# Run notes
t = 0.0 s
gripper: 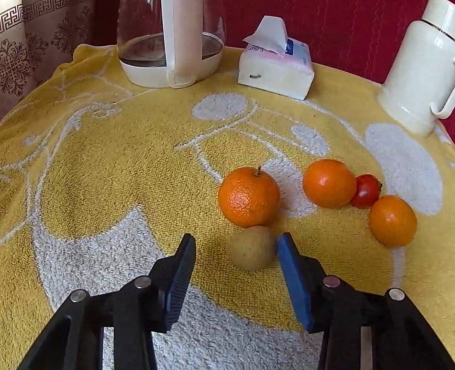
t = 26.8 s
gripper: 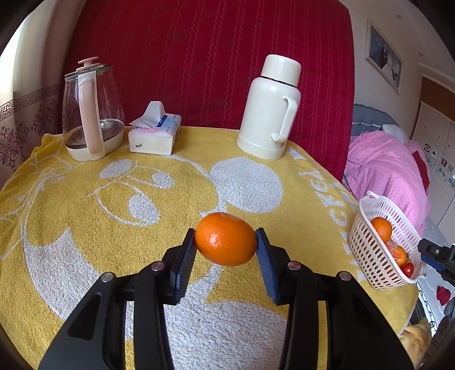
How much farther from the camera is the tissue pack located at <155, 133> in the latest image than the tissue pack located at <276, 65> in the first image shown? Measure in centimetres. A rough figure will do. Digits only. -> 6
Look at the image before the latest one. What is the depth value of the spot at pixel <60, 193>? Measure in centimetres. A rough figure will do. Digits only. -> 14
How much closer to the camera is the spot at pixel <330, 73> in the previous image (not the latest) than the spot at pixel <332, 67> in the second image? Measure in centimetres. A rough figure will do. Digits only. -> 41
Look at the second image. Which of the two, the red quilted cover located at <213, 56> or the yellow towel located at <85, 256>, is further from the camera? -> red quilted cover
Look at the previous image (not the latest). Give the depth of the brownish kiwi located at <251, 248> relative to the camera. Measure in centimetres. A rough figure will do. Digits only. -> 12
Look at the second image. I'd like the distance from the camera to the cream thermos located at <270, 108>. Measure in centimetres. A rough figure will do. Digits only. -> 33
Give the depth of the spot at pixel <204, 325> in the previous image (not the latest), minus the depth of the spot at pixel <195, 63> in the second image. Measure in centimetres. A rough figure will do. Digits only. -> -50
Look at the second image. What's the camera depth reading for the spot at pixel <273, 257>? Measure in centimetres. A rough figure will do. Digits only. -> 9
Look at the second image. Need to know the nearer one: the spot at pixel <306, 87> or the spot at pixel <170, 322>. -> spot at pixel <170, 322>
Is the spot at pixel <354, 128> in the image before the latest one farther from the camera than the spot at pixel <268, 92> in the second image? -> no
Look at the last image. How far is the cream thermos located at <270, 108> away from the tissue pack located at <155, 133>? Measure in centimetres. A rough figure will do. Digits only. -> 24
